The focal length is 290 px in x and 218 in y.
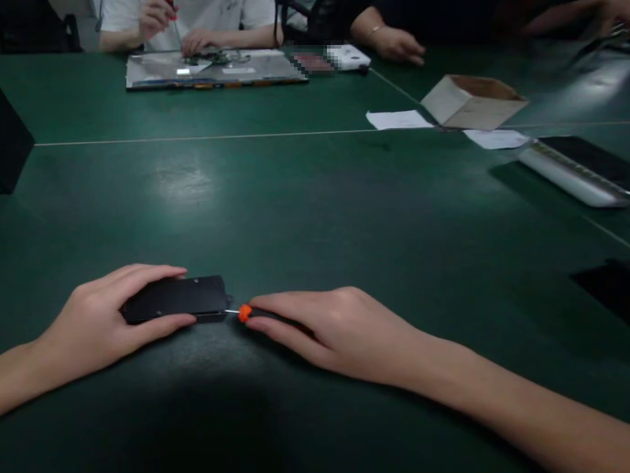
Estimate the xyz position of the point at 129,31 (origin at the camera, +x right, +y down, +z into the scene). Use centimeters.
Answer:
(-46.4, -73.7, 62.6)

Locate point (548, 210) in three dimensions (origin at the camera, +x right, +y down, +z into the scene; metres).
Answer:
(0.285, -0.047, 0.548)

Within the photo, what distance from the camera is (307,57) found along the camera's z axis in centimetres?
84.5

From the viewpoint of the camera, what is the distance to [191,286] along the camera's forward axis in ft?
0.777

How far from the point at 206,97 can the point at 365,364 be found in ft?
2.165

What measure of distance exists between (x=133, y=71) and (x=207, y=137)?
396mm

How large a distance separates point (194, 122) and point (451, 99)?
470mm

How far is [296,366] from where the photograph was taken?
10.52 inches

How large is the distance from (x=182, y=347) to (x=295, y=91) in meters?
0.713

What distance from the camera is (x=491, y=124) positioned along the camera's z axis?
0.716 meters

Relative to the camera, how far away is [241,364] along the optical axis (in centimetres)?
25.0

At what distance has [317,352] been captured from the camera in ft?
0.776

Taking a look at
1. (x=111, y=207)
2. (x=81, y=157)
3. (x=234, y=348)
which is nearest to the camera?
(x=234, y=348)

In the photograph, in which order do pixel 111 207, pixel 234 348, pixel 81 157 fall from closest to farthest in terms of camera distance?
pixel 234 348 → pixel 111 207 → pixel 81 157

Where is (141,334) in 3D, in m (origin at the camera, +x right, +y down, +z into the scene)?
(-0.130, 0.105, 0.196)

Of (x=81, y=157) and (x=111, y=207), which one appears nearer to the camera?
(x=111, y=207)

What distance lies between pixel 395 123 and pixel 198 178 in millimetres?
429

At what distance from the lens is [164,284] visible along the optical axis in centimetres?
22.7

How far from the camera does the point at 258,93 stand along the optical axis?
62.0 centimetres

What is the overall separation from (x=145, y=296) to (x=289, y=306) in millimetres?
121

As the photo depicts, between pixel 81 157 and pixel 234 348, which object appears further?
pixel 81 157

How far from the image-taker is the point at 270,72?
713mm
